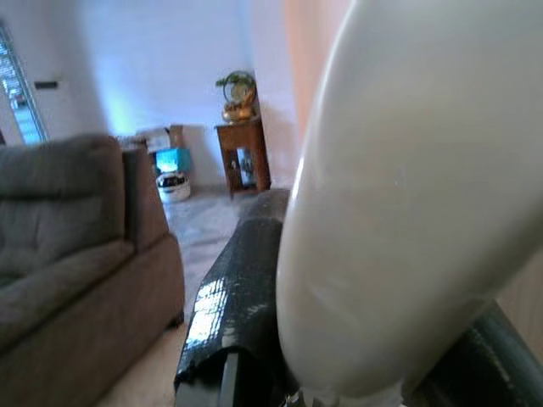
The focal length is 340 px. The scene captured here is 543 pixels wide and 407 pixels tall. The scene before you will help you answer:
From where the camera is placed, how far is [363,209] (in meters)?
0.060

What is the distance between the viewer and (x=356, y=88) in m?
0.059

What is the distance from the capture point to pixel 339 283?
0.065 meters

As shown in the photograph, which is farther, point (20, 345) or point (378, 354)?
point (20, 345)

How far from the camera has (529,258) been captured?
6.1 centimetres

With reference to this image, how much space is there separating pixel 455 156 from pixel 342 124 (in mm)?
19

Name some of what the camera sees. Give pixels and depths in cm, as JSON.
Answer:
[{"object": "pale dustpan handle", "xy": [382, 204], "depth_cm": 5.9}]

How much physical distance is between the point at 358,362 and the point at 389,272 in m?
0.020

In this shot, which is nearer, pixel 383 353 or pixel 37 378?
pixel 383 353

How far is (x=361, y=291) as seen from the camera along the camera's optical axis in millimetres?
63

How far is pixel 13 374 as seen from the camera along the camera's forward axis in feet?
2.916

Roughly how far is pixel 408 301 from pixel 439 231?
0.014 metres

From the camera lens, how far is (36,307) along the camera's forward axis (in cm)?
94.1

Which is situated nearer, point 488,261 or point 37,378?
point 488,261

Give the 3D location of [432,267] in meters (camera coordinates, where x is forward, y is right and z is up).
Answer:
(0.058, 0.027, -0.012)

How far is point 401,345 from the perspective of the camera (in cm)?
6.5

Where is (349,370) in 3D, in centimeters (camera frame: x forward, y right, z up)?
(6.8, 1.5, -3.4)
